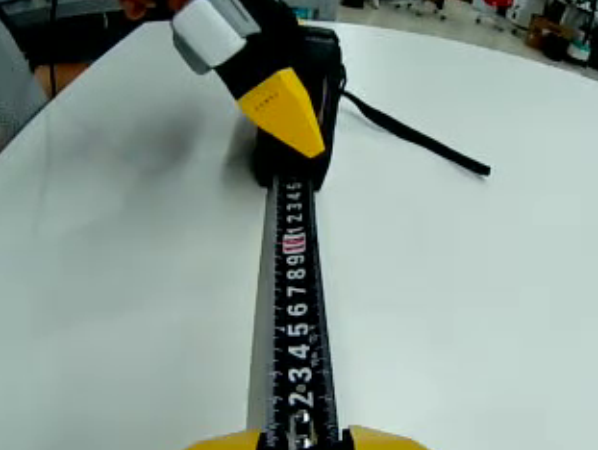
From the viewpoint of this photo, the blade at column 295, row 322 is 0.157 m away.
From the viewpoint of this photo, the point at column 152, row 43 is 0.460 m away.
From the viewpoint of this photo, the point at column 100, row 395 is 0.142 m away.
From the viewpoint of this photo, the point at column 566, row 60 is 3.549 m away.
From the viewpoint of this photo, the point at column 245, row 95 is 0.201 m away.
